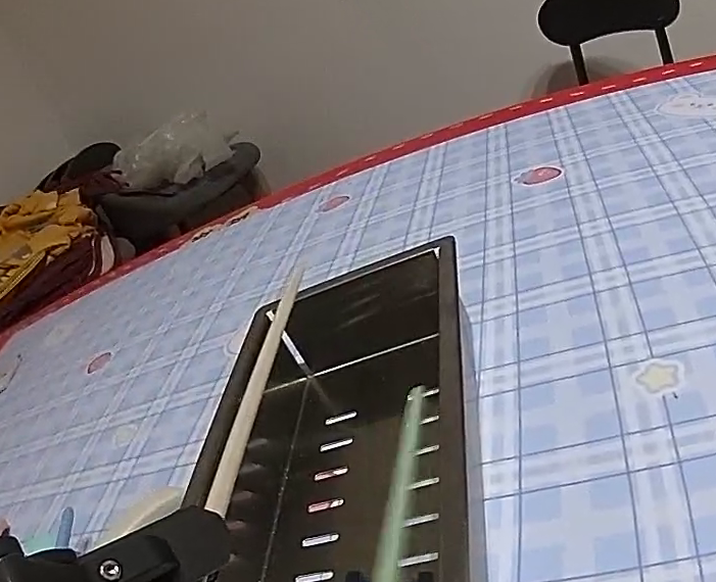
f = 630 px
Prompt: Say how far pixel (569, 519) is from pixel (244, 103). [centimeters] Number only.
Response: 128.2

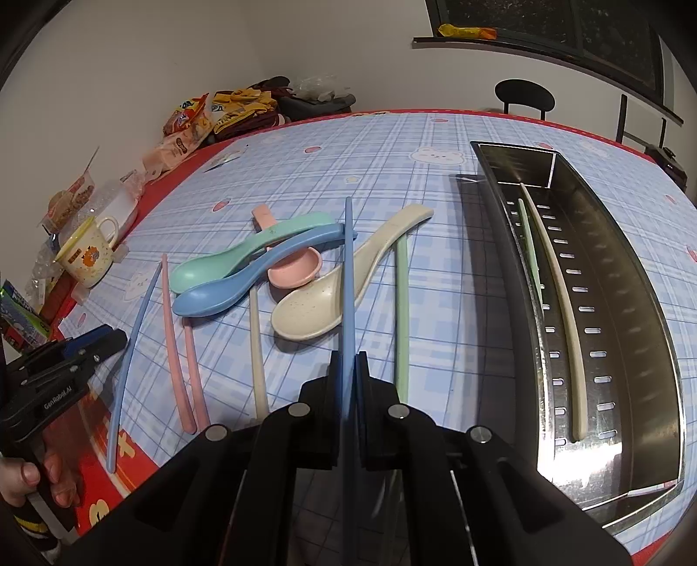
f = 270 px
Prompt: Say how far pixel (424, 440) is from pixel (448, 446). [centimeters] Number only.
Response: 1.1

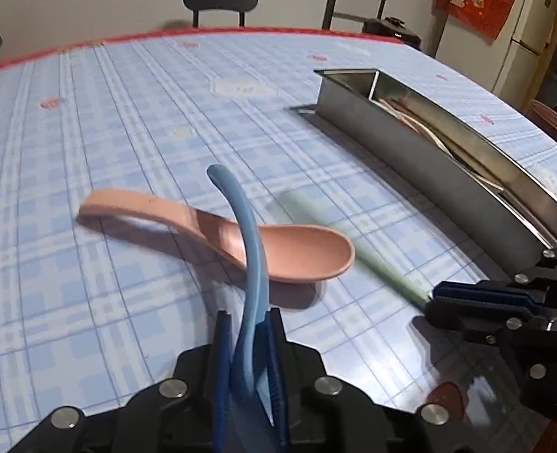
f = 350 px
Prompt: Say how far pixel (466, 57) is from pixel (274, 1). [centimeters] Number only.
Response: 111.9

